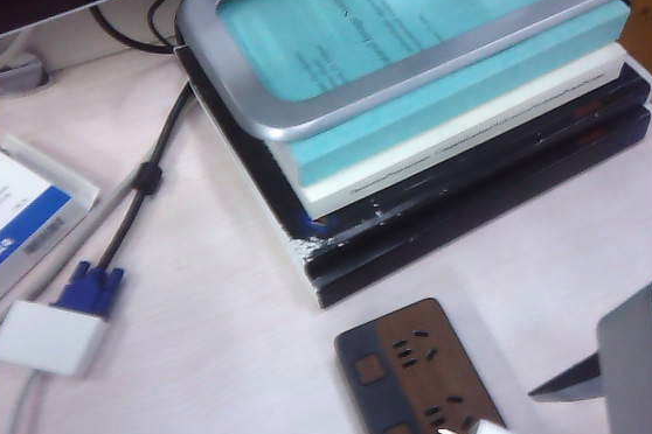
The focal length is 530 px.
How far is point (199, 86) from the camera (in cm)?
38.4
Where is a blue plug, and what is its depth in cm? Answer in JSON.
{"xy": [90, 292], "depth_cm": 34.7}
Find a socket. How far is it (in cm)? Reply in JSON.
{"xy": [415, 383], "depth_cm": 30.2}
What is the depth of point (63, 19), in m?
0.43
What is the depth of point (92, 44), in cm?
45.4
